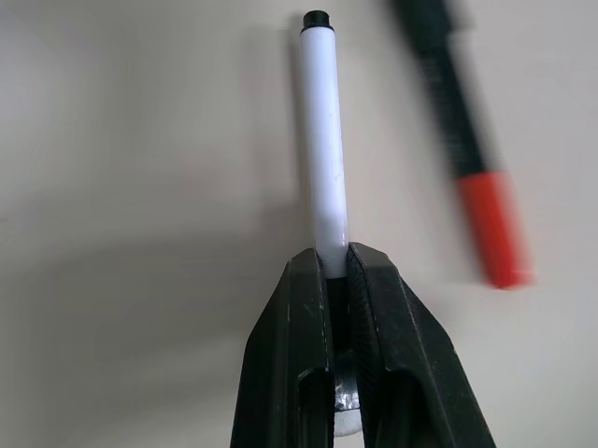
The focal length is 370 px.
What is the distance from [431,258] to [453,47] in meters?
0.061

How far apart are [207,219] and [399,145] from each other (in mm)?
57

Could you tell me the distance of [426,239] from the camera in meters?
0.103

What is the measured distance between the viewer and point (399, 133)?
4.03 inches

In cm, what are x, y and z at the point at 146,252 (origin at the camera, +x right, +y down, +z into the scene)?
(-4.1, 0.7, 9.8)

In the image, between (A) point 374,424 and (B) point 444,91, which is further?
(B) point 444,91

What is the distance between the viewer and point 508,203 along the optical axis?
0.105 m

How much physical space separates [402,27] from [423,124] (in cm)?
2.8

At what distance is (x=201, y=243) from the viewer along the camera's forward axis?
0.099m

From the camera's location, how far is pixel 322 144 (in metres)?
0.092

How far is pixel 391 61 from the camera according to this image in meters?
0.103

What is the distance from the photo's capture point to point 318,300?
69 millimetres

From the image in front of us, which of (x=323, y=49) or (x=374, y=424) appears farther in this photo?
(x=323, y=49)

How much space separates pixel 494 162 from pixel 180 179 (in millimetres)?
89

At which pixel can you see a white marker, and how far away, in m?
(322,141), 0.092 m

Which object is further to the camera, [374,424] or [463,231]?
[463,231]

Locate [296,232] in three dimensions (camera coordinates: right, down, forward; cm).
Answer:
(-0.1, 0.1, 10.0)

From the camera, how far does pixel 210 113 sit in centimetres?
10.1
